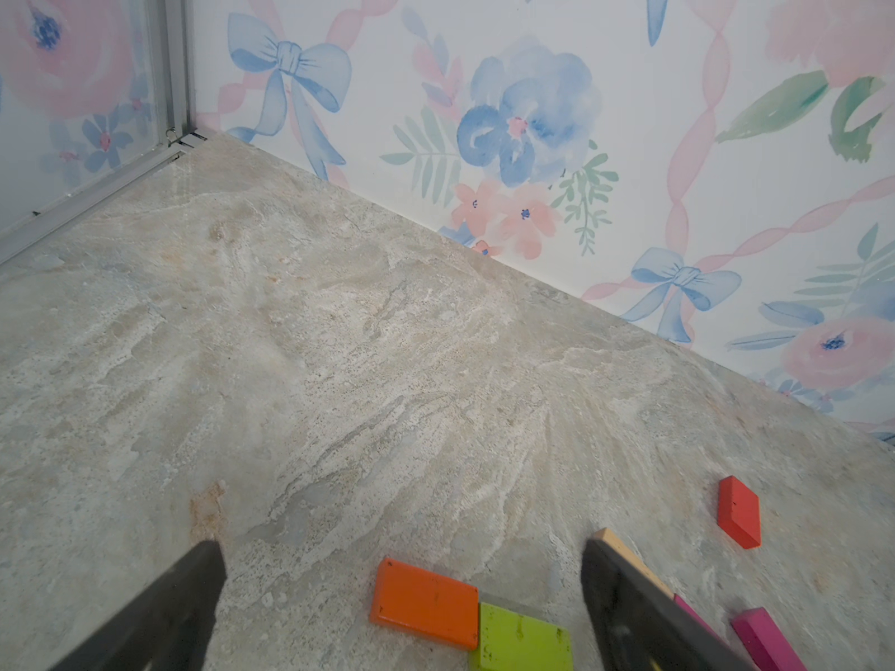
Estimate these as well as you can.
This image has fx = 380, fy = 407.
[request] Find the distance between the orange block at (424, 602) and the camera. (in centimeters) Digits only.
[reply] 21
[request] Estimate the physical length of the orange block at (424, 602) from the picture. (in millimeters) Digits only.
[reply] 63
